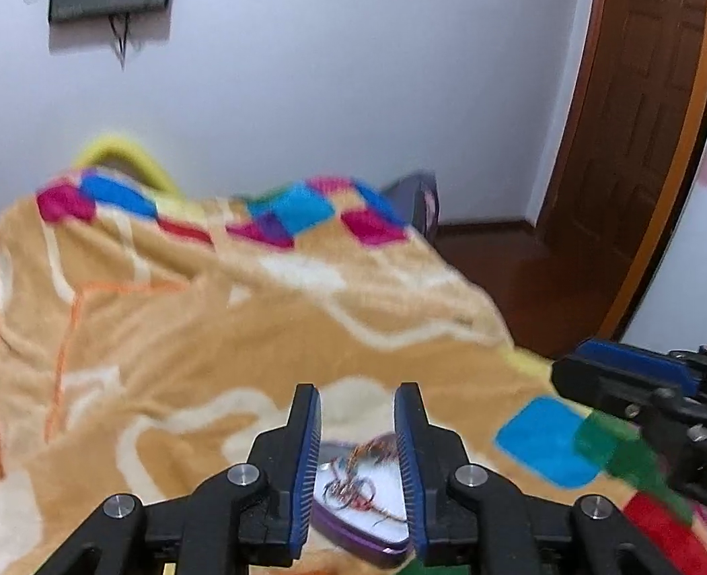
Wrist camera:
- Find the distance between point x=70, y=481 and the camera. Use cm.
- 24.1 centimeters
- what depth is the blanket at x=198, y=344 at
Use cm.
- 35.7 centimeters
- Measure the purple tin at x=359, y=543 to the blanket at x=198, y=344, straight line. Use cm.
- 22.5 centimeters
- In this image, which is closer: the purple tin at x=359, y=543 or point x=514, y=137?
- the purple tin at x=359, y=543
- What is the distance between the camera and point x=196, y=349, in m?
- 0.353 meters
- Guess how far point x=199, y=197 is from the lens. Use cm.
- 141.3 centimeters
